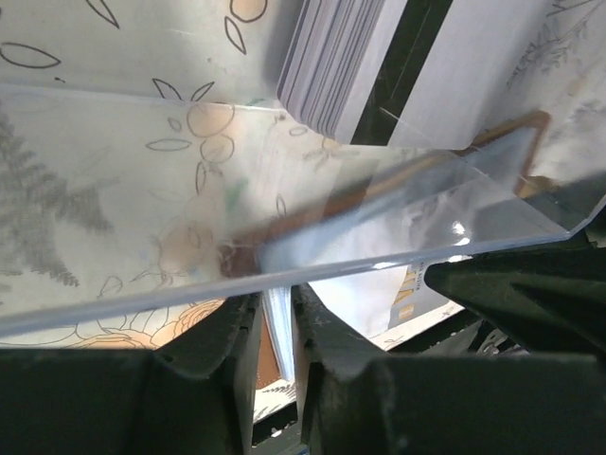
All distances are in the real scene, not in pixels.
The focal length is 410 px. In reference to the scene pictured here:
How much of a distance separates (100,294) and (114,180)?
1.57 inches

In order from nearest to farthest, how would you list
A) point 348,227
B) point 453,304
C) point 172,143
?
point 172,143 → point 348,227 → point 453,304

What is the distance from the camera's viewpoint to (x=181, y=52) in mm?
89

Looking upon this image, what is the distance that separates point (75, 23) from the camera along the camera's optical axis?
7.5 centimetres

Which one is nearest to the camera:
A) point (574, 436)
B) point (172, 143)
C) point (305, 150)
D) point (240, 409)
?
point (574, 436)

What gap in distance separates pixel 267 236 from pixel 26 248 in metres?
0.072

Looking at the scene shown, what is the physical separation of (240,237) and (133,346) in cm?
5.5

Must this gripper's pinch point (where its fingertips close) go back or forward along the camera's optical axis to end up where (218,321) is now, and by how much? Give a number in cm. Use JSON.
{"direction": "back", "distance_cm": 5.3}

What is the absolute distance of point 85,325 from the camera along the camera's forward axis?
0.122m

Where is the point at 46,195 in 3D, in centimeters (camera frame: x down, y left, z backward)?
(-0.8, 6.1, -9.3)

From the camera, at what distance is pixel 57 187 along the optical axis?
0.093 metres

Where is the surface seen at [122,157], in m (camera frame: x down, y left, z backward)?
(-0.017, 0.044, -0.097)

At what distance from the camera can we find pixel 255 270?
148mm

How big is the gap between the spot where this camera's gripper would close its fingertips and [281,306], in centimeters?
2.2

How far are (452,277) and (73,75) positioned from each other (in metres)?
0.144

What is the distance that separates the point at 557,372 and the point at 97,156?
96 mm

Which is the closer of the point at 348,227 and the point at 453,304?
the point at 348,227

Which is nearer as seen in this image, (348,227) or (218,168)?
(218,168)

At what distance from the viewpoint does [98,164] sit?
95 millimetres

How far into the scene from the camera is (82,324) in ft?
0.398

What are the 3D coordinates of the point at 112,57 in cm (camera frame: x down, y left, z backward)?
(-3.5, 4.0, -8.2)

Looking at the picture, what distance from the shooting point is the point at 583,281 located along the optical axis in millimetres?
135

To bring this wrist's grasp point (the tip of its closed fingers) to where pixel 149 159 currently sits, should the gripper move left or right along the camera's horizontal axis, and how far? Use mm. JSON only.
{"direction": "left", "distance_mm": 28}

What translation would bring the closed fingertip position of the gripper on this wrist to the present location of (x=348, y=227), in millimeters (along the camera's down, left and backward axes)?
(-20, -28, -11)

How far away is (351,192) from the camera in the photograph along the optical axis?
0.492 feet

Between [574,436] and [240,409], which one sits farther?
[240,409]

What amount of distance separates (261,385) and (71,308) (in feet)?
0.390
